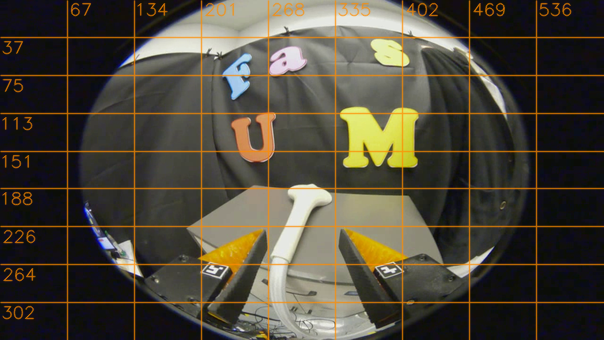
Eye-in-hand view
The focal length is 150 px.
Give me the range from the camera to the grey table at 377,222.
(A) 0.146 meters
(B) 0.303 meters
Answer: B
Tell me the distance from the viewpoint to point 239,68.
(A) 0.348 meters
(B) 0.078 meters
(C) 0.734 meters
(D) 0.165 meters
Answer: C
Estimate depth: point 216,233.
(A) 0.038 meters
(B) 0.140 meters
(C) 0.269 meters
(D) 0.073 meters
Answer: C
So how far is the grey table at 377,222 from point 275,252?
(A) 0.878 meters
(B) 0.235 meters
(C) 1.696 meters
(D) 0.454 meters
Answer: B
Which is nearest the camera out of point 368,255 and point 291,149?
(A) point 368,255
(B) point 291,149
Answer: A
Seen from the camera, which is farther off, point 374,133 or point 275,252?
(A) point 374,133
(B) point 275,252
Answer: A
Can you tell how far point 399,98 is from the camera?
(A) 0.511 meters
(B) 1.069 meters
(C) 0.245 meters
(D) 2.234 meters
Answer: A
